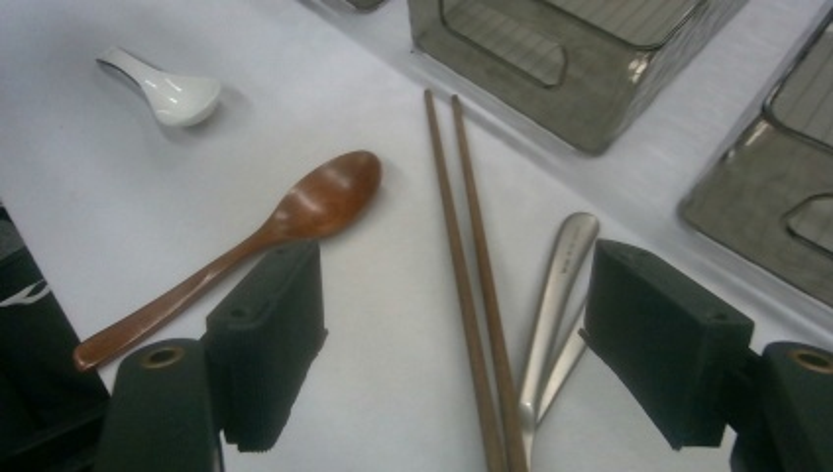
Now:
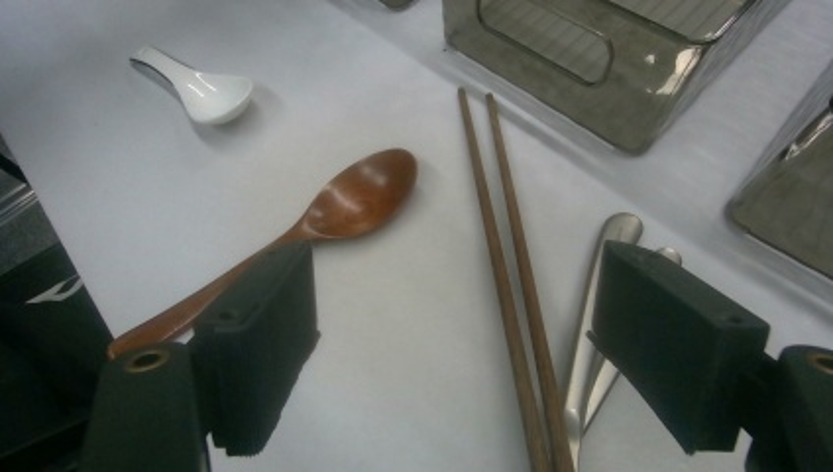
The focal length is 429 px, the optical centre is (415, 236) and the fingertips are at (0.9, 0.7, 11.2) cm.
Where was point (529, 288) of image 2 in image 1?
[488, 286]
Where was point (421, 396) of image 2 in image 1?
[383, 392]
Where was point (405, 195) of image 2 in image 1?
[370, 196]
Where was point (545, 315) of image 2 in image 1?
[503, 312]
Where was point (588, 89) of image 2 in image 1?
[548, 92]
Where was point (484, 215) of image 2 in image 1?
[446, 215]
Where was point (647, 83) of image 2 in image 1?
[601, 87]
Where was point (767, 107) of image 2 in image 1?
[719, 108]
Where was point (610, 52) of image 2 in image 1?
[564, 57]
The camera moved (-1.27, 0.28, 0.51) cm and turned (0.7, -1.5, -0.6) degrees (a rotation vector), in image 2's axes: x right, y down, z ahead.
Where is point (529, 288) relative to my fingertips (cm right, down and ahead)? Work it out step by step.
Match in image 1: (488, 286)
Lens distortion: small
Corrected for the turn = (488, 286) rotated by (-0.7, 1.5, 0.6) degrees = (499, 292)
Parallax in x = 499 - 529 = -30 px
Pixels from centre = 499 - 415 = 84 px
Depth = (focal length × move right - pixels from centre × move ahead) / parallax = (429 × (-1.27) - 84 × 0.51) / (-30) = (-544.83 - 42.84) / (-30) = -587.67 / (-30) = 19.6 cm
Right of the camera = (x - centre x) × depth / focal length = (529 - 415) × 19.6 / 429 = 5.2 cm
Down from the camera = (y - centre y) × depth / focal length = (288 - 236) × 19.6 / 429 = 2.4 cm
Offset = (right, down, depth) - fingertips = (5.2, 2.4, 19.6) - (0.9, 0.7, 11.2) = (4.3, 1.7, 8.4) cm
Between the fingers? no
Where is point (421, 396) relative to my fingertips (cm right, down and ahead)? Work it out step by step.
Match in image 1: (383, 392)
Lens distortion: small
Corrected for the turn = (383, 392) rotated by (-0.7, 1.5, 0.6) degrees = (392, 397)
Parallax in x = 392 - 421 = -29 px
Pixels from centre = 392 - 415 = -23 px
Depth = (focal length × move right - pixels from centre × move ahead) / parallax = (429 × (-1.27) - (-23) × 0.51) / (-29) = (-544.83 - (-11.73)) / (-29) = -533.1 / (-29) = 18.4 cm
Right of the camera = (x - centre x) × depth / focal length = (421 - 415) × 18.4 / 429 = 0.3 cm
Down from the camera = (y - centre y) × depth / focal length = (396 - 236) × 18.4 / 429 = 6.9 cm
Offset = (right, down, depth) - fingertips = (0.3, 6.9, 18.4) - (0.9, 0.7, 11.2) = (-0.6, 6.2, 7.2) cm
Between the fingers? no
